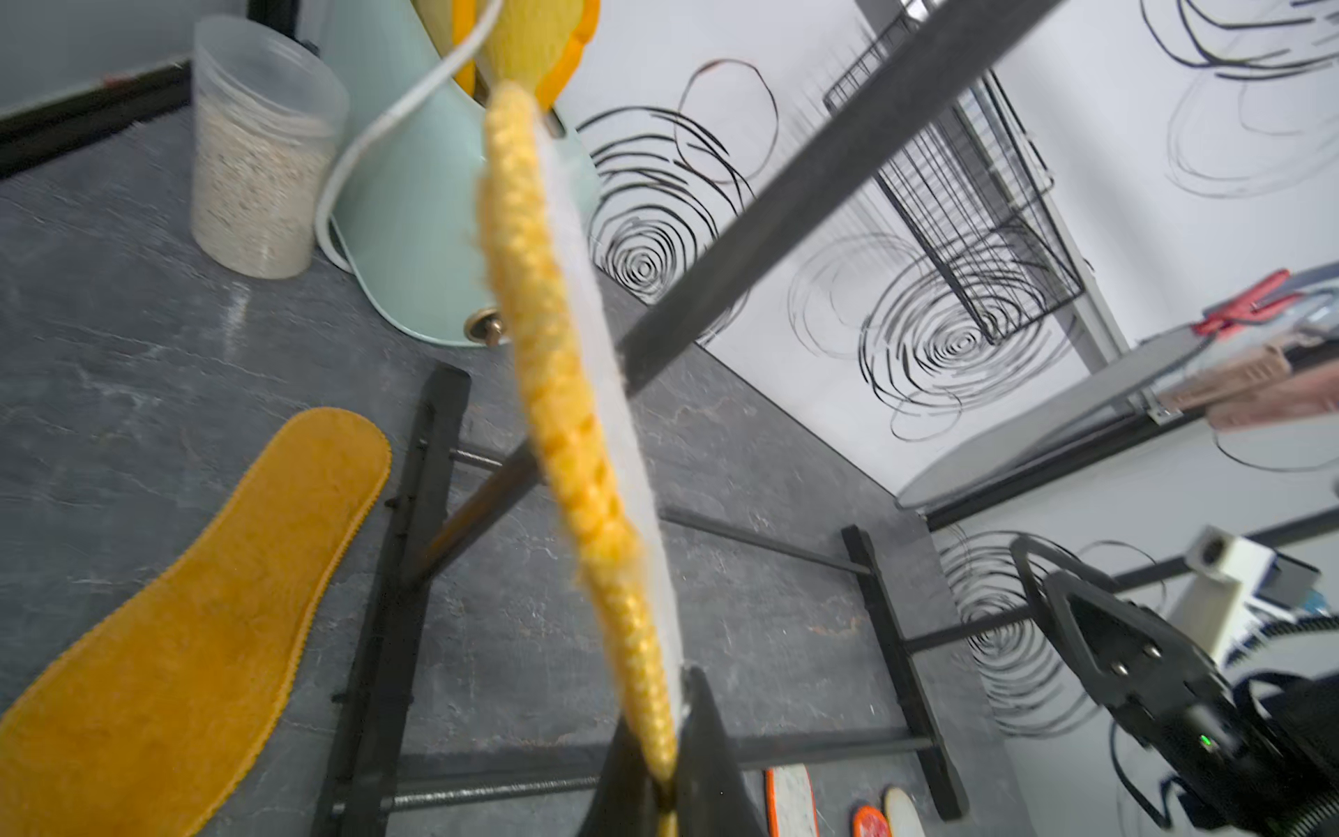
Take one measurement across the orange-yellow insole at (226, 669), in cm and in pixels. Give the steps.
Physical span ≈ 8.0 cm
Endpoints: (144, 588), (278, 719)
Apparent span = √((278 - 144)² + (719 - 588)²) = 187 px
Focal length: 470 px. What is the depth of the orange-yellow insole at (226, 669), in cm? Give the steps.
Distance from the camera = focal length × physical span / apparent span = 470 × 8.0 / 187 = 20.1 cm
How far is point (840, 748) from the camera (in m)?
0.45
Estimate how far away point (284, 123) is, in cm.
24.6
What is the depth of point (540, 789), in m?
0.27
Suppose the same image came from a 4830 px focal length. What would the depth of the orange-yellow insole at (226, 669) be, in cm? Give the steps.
Distance from the camera = focal length × physical span / apparent span = 4830 × 8.0 / 187 = 206.6 cm
